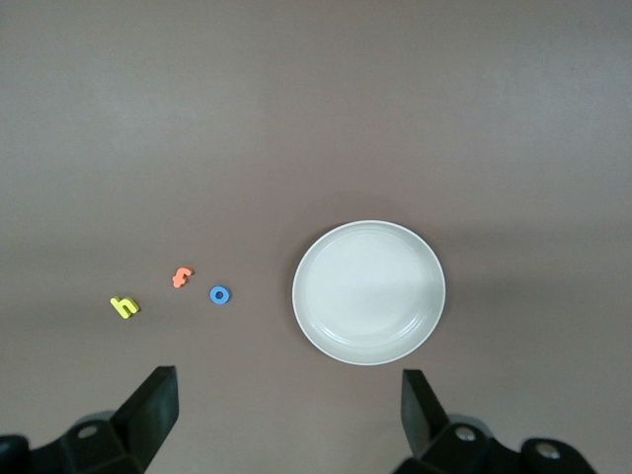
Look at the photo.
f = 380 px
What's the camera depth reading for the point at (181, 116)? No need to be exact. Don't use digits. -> Four hundred seventy-one millimetres.
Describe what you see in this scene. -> A round white plate sits on a plain greyish-brown surface, with some small, brightly coloured letter-like pieces to its left. Dark gripper parts reach in from the bottom edge of the view.
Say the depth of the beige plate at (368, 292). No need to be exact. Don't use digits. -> Five hundred fourteen millimetres.
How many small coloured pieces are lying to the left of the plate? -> Three pieces
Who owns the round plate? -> The photo can't tell me who owns it.
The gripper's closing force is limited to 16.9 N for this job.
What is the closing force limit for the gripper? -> 16.9 N
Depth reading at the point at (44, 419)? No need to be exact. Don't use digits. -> Five hundred sixty-two millimetres.
